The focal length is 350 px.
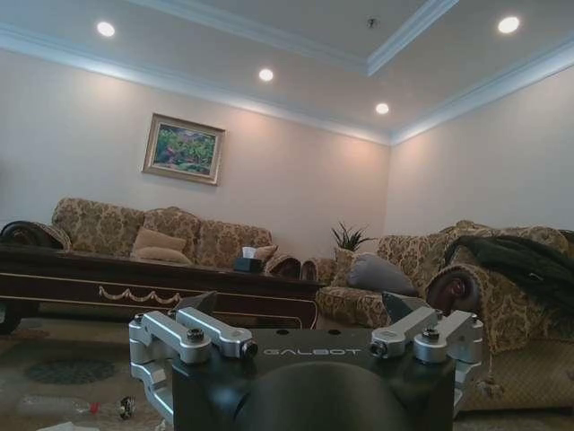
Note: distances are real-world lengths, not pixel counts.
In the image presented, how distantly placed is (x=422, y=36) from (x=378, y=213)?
2249 mm

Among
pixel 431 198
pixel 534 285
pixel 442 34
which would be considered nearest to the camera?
pixel 534 285

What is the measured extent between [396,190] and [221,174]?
2229 millimetres

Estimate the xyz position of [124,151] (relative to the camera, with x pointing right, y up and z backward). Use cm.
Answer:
(-166.1, 70.4, -366.2)

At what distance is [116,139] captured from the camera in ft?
11.964

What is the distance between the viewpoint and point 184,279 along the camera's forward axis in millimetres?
1666

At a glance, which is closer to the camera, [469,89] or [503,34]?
[503,34]

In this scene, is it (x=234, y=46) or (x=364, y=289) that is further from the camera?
(x=234, y=46)

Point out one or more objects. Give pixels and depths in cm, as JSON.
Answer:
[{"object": "plastic bottle", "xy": [76, 408], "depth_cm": 115.0}]

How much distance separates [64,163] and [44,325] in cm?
180.1

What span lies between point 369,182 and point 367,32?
1965mm

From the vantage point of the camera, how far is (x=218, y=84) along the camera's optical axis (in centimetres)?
405.1

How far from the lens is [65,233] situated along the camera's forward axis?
311.0 cm

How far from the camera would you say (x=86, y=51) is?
362.2 centimetres

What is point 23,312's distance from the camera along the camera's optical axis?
2455 mm

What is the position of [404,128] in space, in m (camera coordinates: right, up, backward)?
(1.579, 1.168, -4.561)

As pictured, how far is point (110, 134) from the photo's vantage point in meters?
3.635

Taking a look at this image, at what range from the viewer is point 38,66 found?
347.2 cm
